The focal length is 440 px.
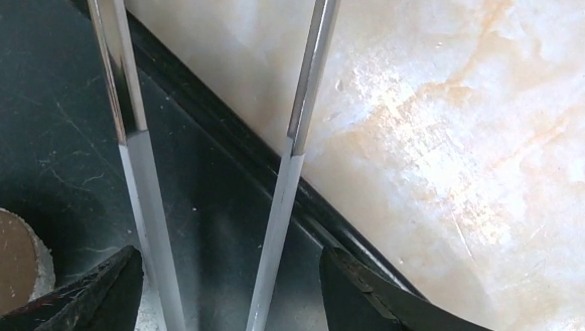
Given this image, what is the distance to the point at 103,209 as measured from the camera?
0.174 m

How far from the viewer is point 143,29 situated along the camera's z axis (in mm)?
164

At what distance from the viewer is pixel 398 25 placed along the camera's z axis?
16.4cm

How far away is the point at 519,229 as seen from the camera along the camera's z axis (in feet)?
0.569

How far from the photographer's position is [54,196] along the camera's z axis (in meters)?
0.173

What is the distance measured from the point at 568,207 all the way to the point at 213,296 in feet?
0.464

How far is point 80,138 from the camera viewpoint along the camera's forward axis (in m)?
0.170

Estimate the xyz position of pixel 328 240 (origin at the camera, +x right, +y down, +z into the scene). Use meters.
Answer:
(0.014, 0.030, 0.172)

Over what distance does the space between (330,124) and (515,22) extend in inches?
2.83

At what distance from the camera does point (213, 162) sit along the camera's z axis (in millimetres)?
171

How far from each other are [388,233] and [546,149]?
0.211ft

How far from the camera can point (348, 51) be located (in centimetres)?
16.5

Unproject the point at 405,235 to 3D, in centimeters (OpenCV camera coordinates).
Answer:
(4.4, 2.8, 17.4)

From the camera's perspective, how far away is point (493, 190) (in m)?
0.172

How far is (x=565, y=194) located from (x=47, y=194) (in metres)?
0.204

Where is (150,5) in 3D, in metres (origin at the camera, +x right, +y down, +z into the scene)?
(-0.054, -0.061, 0.164)

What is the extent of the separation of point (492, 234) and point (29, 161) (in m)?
0.189

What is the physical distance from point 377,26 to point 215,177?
0.082 m
